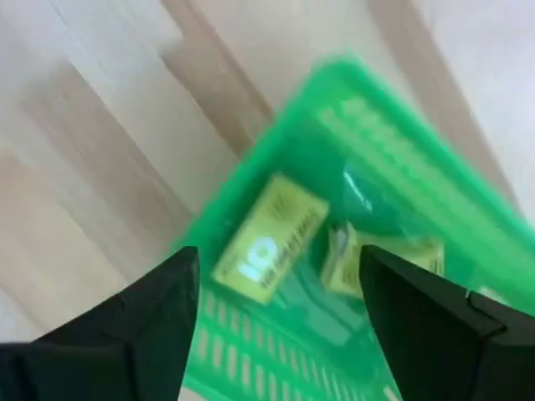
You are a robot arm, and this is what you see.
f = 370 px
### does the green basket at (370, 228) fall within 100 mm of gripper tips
yes

